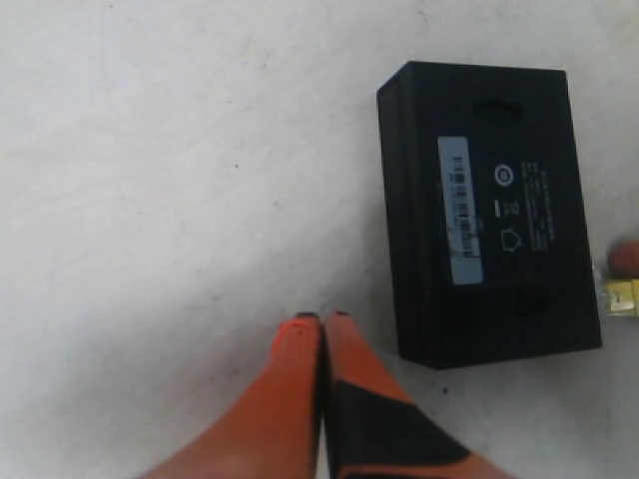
Report the depth value at the black network box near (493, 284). [cm] Round it.
Answer:
13 centimeters
how far the white label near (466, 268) from gripper fingers
[cm] Round it.
Answer:
4 centimeters
Compute the lateral displacement of the black network box from the center of the fingertips. [cm] Round it.
Answer:
right by 4 centimeters
how far up or down should you move the gripper, in its own frame, to line up on the black network box? [cm] Round it.
Answer:
up by 1 centimeter
